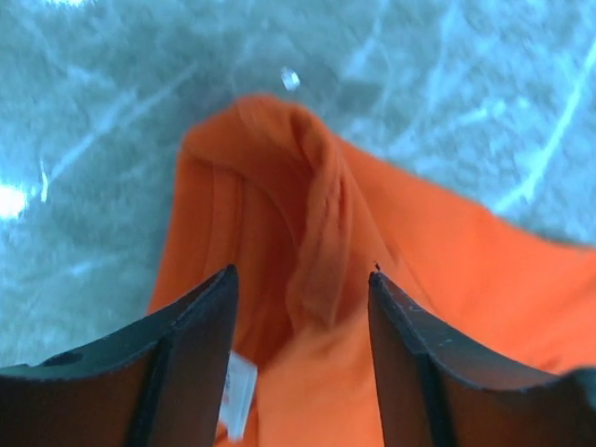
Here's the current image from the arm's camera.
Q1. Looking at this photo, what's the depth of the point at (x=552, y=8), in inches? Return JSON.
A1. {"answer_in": 7.7}

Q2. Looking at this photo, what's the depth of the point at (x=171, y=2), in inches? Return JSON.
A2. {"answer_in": 5.6}

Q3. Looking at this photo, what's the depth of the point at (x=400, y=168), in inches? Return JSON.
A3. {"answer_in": 7.7}

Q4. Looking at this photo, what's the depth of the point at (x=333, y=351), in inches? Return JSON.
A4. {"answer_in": 7.7}

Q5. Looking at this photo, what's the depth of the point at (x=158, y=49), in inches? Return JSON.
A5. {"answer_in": 5.8}

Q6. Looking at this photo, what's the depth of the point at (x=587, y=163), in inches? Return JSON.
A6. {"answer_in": 9.5}

